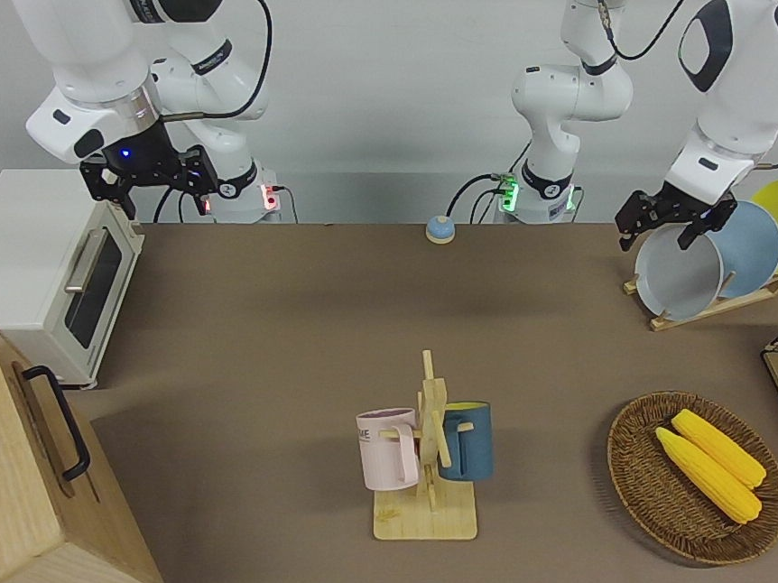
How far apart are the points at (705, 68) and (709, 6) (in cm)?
6.9
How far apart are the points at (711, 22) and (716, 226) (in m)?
0.28
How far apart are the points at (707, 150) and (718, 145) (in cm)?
1.3
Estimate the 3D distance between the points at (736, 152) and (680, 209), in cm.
12.9
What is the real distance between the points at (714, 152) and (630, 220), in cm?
14.2
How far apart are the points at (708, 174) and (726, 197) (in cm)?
15.0
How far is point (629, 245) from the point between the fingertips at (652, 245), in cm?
5.0
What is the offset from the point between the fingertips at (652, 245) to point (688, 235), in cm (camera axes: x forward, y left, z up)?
-1.9, -4.5, 1.3
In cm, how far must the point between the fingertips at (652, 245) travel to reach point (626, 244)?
5.1
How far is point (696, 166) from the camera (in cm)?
63.9
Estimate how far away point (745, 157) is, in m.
0.63
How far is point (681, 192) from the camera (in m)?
0.71
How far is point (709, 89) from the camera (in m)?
0.63
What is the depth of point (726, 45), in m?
0.60
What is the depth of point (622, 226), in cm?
77.6
